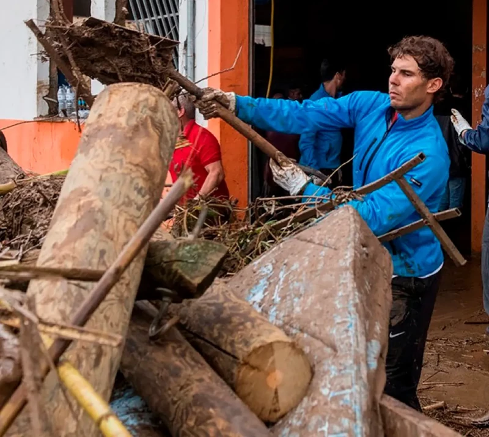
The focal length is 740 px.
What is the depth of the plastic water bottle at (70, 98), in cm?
853.1
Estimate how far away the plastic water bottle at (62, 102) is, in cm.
871.9
